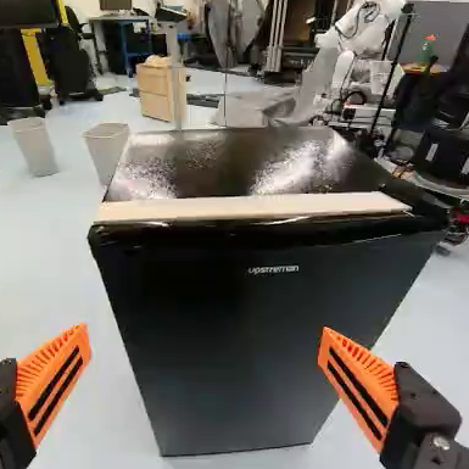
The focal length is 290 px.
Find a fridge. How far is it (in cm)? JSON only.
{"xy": [233, 167], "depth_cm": 49.9}
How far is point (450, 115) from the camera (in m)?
2.025
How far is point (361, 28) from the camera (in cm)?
190.6
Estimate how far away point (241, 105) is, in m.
3.929
